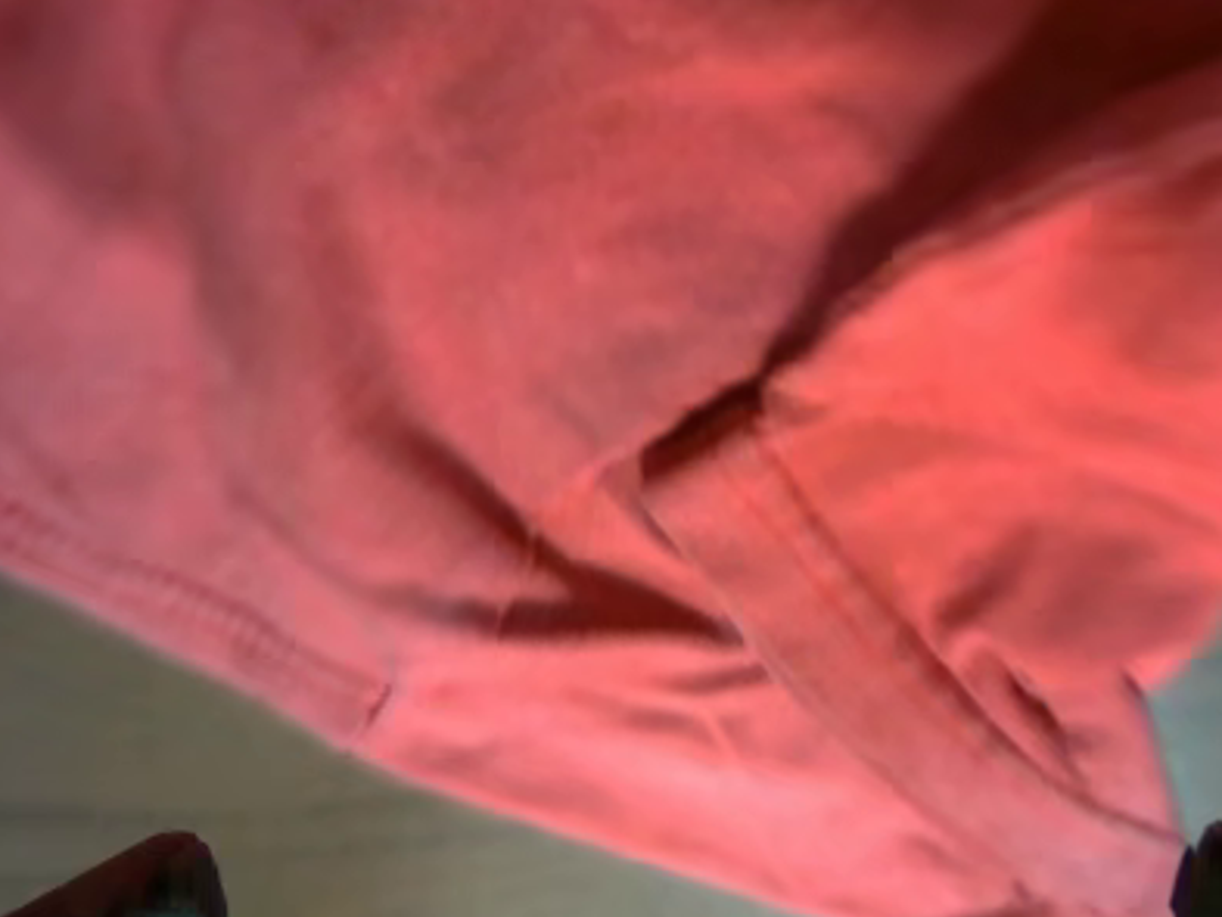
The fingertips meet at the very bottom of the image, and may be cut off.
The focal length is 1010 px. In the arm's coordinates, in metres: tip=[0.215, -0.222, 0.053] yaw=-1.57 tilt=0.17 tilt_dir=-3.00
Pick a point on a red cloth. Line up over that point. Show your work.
Red cloth: pixel (601, 352)
Spot straight below the gripper: (685, 512)
Gap right in the picture ≈ -0.011 m
Gap up in the picture ≈ 0.023 m
Picture right, in the arm's axes = (cos(yaw), sin(yaw)) = (cos(-1.57), sin(-1.57)) = (0.001, -1.000)
Picture up, in the arm's axes = (-sin(yaw), cos(yaw)) = (1.000, 0.001)
Move = gap right · picture right + gap up · picture up = -0.011 · (0.001, -1.000) + 0.023 · (1.000, 0.001) = (0.023, 0.011) m
New position = tip + move = (0.215, -0.222) + (0.023, 0.011) = (0.238, -0.211) m
Distance to move = √(0.023² + 0.011²) = 0.025 m
Already lined up (within 0.02 m)? 0.025 ≥ 0.02, so no
